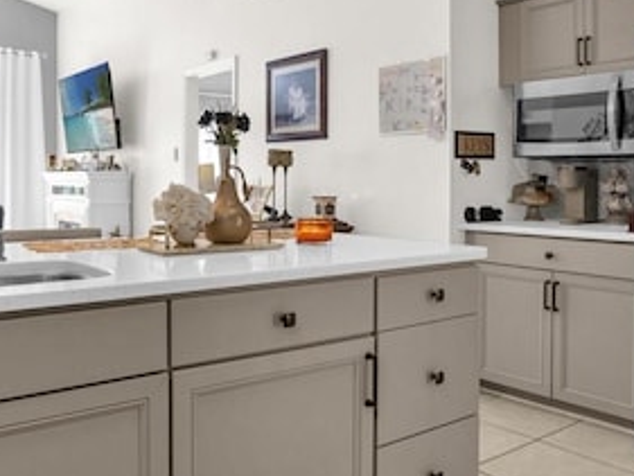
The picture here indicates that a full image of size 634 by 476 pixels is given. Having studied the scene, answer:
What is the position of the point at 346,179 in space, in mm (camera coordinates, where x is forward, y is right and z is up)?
(4351, 186, 392)

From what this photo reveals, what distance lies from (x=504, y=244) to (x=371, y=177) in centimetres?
102

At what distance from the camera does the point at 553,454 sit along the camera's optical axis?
2.90 m

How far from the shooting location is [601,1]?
3313 mm

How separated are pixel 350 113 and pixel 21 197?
542cm

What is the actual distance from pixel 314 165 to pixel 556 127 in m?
1.62

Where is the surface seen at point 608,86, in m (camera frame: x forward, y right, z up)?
(3.39, 1.47, 0.77)

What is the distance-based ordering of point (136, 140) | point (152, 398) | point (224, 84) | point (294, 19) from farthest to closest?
point (224, 84)
point (136, 140)
point (294, 19)
point (152, 398)

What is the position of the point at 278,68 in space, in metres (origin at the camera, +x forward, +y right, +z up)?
(4.71, -0.28, 1.23)

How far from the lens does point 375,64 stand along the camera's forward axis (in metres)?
4.02

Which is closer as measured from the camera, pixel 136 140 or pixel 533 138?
pixel 533 138

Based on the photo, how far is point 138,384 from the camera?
142cm

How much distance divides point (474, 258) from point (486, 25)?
217cm

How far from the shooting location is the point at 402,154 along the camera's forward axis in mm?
3941

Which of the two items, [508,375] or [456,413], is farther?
[508,375]

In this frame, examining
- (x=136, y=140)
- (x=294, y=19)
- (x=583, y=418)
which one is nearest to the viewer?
(x=583, y=418)

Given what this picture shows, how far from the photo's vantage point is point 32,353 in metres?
1.28

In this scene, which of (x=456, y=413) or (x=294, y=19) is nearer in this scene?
(x=456, y=413)

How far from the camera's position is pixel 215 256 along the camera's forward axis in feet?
6.06

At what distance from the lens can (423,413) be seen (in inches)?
77.9

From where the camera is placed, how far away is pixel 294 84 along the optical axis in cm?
461

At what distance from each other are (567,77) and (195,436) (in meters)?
2.86

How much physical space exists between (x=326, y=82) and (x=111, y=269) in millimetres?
3051
